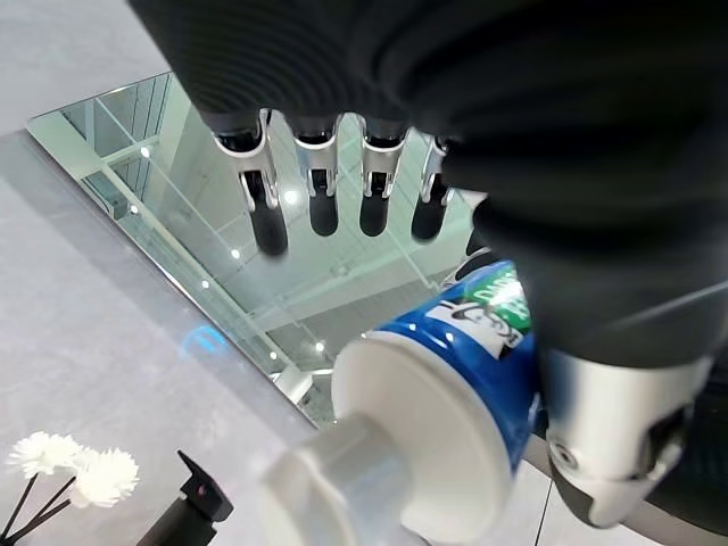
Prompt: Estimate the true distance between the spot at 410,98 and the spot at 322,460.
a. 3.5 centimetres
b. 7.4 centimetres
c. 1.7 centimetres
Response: b

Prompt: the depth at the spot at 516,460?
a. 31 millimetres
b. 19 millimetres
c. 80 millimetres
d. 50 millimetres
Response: c

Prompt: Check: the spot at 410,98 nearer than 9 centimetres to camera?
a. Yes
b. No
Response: a

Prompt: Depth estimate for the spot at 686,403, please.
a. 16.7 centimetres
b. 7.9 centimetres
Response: b

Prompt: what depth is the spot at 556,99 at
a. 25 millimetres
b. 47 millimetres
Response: b

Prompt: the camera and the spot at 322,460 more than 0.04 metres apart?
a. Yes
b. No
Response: a

